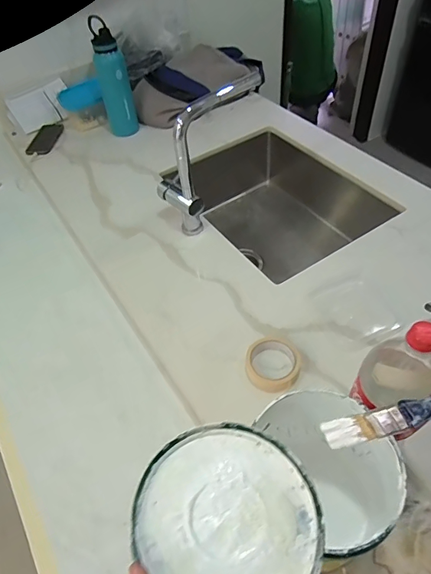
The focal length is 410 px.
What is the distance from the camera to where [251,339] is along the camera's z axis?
2.593 ft

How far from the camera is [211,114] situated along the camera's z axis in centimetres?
137.4

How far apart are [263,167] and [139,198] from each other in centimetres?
47.3

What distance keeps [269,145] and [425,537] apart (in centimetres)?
113.2

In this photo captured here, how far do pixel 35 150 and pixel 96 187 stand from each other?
0.310 m

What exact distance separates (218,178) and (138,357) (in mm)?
793

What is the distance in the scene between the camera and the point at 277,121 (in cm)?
130.3

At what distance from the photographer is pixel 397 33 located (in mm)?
2229

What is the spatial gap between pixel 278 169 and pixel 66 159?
2.246ft

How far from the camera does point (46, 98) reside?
1.480 meters

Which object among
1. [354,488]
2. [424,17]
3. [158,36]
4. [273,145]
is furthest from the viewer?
[424,17]

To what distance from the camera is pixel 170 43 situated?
1506 mm

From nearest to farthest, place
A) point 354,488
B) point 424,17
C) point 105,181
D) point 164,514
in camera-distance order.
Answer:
point 164,514 → point 354,488 → point 105,181 → point 424,17

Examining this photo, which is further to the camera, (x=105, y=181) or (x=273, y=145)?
(x=273, y=145)

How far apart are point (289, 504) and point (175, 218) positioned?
834 millimetres

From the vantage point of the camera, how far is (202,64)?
1.536 meters

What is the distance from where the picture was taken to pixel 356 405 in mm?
492

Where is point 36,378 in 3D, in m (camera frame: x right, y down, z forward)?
(-0.355, 0.181, 0.816)

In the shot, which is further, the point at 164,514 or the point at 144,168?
the point at 144,168

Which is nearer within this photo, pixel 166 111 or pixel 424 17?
pixel 166 111

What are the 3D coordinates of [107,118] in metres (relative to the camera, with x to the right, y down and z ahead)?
(-0.363, -0.567, 1.378)

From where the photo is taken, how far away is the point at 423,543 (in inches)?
21.49

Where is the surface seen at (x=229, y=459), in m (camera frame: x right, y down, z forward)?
(0.015, 0.173, 0.412)
